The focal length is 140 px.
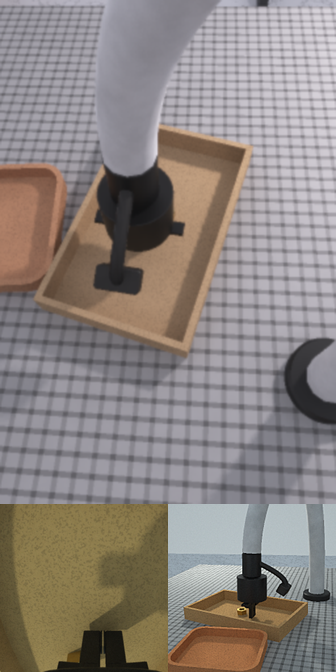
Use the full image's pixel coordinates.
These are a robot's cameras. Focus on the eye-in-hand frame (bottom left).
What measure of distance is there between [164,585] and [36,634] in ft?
0.37

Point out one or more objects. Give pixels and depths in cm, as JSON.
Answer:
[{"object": "tray", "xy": [101, 579], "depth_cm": 8.9}]

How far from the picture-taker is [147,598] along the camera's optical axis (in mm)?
92

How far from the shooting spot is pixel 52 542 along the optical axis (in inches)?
3.14

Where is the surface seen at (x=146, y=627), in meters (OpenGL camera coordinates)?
(0.051, -0.033, -0.106)

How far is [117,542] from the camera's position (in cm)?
7.6

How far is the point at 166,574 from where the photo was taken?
82mm

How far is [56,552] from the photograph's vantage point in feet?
0.27

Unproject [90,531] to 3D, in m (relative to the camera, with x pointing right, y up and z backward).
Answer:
(0.003, 0.032, -0.075)

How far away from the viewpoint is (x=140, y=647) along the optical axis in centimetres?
11.9

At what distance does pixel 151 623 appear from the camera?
0.10 metres

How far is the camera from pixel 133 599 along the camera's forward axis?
0.09 meters
